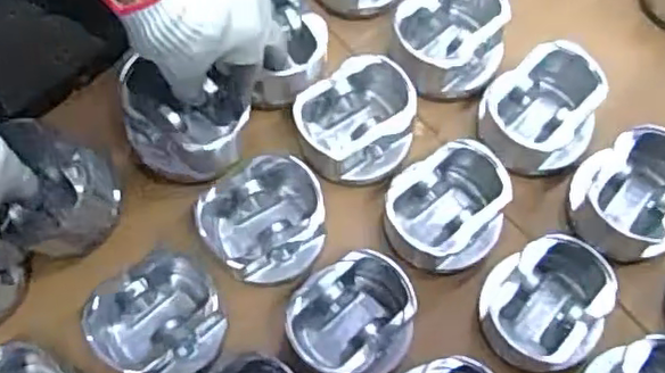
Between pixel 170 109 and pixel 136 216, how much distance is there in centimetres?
10.9

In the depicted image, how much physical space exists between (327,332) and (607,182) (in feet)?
0.804

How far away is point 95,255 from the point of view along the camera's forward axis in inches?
23.00

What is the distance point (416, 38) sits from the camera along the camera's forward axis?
62.7cm

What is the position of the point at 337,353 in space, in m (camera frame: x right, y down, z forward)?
(0.005, 0.129, 0.530)

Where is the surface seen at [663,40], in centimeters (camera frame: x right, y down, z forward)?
(30.9, -13.4, 65.4)

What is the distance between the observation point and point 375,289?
1.802ft

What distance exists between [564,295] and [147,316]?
327 millimetres

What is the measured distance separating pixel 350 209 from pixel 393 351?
5.52 inches

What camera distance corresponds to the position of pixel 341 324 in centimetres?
53.9

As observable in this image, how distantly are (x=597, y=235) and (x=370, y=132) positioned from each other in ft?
0.653

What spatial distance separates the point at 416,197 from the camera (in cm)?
54.3

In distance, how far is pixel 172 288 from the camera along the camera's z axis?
55.1 cm

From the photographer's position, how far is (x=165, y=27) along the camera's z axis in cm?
46.9

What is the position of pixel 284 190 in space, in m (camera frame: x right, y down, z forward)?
(-0.038, 0.005, 0.581)

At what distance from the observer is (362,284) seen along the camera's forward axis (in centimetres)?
54.7

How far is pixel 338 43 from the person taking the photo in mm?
634
